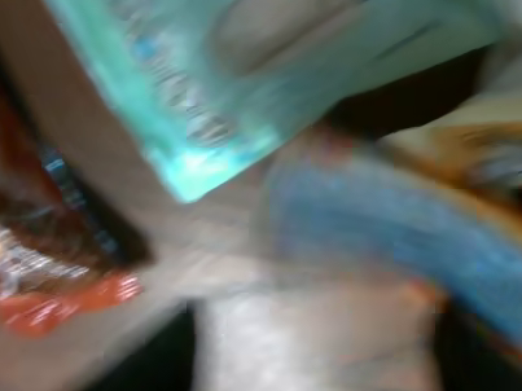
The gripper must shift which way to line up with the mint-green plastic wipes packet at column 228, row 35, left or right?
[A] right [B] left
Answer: B
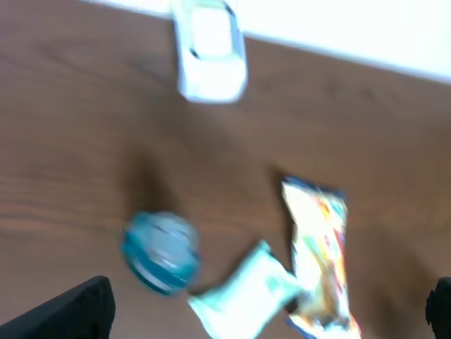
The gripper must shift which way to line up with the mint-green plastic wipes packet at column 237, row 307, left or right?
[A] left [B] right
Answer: A
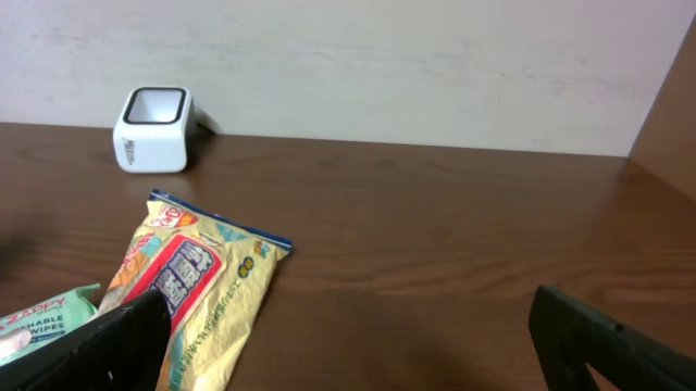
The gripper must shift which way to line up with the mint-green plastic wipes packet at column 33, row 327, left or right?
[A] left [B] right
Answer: A
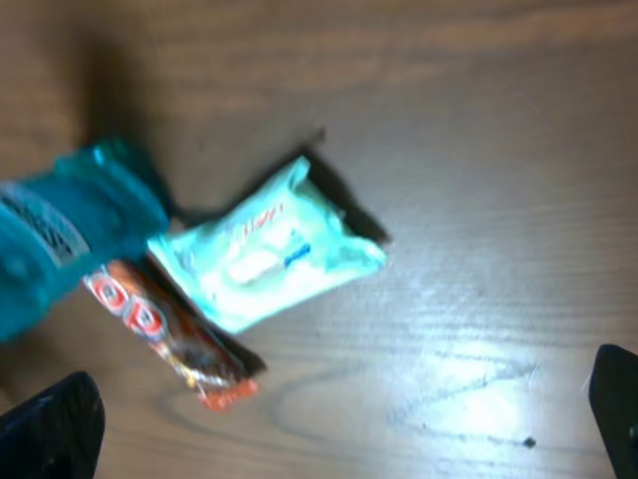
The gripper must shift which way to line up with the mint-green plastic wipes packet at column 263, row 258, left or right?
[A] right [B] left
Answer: B
